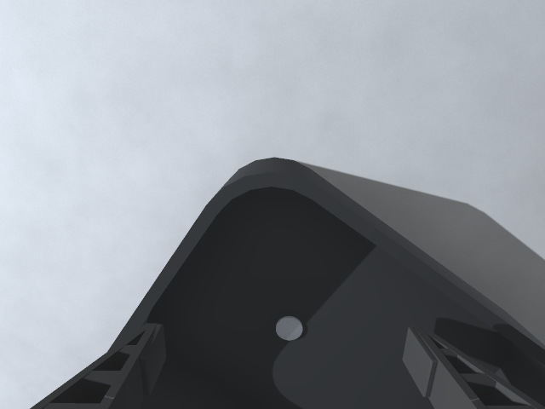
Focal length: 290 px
Prompt: depth of the tray seen at (320, 288)
(in inches) Digits only.
Response: 7.6

Prompt: What is the distance between the camera and the point at (501, 113) (inches)? Digits only.
Response: 6.3

Prompt: How far away does the point at (157, 383) sit from the point where this was shot (inches)? Digits only.
Response: 7.6

Prompt: Which one is farther, camera-wise: the point at (478, 148) or the coin seen at (289, 328)?
Response: coin seen at (289, 328)

Prompt: Let me know whether the point at (123, 245) is farther from the camera than 10 inches. (yes/no)
Response: no

